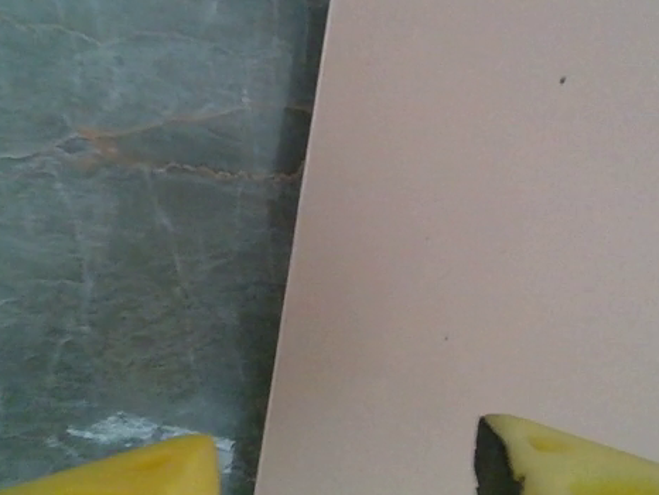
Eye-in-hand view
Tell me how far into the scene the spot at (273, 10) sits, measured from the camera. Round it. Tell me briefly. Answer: The camera is 5 in from the spot at (273, 10).
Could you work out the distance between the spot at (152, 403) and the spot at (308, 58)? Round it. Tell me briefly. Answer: That's roughly 4 in.
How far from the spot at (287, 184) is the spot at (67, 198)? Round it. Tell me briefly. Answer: Looks like 2 in.
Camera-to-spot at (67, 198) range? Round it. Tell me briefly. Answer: Roughly 5 in from the viewpoint.
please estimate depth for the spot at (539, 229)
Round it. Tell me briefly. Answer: Depth: 6 in.
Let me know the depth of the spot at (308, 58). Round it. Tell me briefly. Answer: I'd estimate 5 in.
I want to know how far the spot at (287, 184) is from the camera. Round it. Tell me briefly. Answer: Roughly 5 in.
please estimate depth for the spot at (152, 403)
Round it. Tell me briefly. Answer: Somewhere near 5 in.
